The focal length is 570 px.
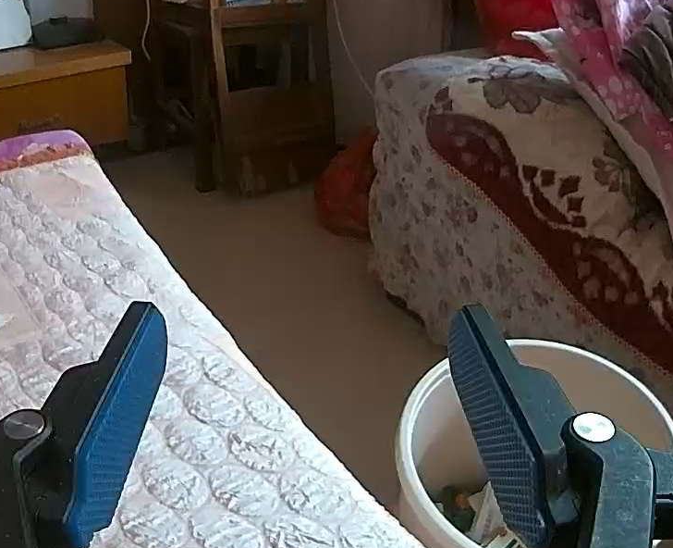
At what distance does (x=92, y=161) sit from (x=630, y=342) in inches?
27.99

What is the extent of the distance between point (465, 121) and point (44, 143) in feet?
1.987

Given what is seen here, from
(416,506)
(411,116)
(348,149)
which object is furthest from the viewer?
(348,149)

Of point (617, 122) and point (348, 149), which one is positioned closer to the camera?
point (617, 122)

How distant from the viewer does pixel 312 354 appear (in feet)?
3.501

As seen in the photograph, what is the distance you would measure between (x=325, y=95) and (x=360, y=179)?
1.127 feet

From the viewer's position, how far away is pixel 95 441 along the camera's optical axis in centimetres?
8.0

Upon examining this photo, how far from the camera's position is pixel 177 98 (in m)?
1.599

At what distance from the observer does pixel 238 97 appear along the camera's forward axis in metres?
1.396

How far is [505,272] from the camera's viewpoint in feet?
2.736

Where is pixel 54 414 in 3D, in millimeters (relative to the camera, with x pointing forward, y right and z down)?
(84, -45, 25)

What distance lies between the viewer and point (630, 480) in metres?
0.071

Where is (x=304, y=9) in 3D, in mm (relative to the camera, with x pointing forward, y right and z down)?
(1473, -85, -736)

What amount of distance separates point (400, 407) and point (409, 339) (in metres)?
0.184

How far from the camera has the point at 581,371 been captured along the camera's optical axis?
537 mm

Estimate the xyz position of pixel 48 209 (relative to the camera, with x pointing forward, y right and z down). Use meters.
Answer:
(0.555, -0.309, -0.061)

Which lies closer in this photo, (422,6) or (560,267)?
(560,267)

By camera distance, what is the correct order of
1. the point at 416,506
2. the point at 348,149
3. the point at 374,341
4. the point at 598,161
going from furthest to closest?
the point at 348,149, the point at 374,341, the point at 598,161, the point at 416,506

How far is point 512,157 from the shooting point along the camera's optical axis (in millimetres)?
756

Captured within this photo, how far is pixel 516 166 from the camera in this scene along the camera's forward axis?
0.753 metres

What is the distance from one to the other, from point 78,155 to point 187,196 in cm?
86.6

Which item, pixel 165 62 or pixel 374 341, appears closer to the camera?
pixel 374 341

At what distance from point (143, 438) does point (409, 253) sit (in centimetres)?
78.3
